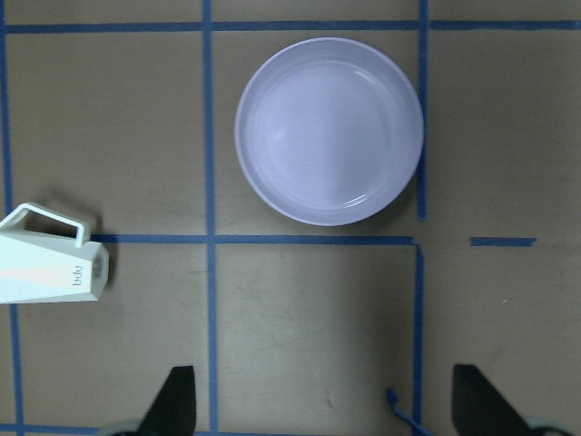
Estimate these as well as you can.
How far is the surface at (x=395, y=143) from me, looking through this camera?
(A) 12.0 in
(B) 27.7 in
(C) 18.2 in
C
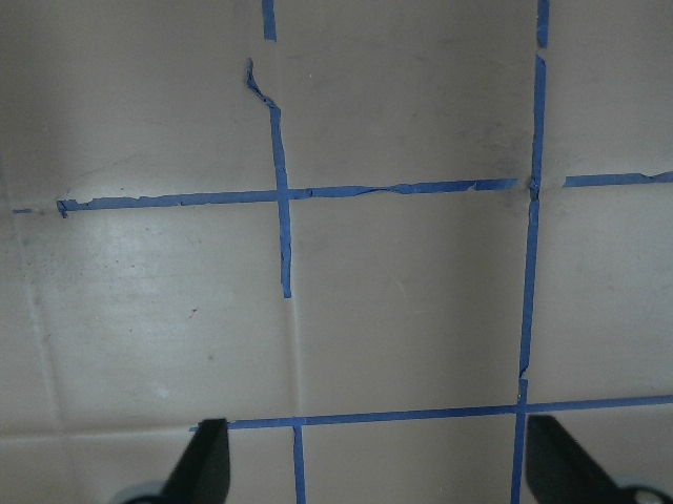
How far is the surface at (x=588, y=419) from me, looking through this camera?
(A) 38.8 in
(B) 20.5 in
B
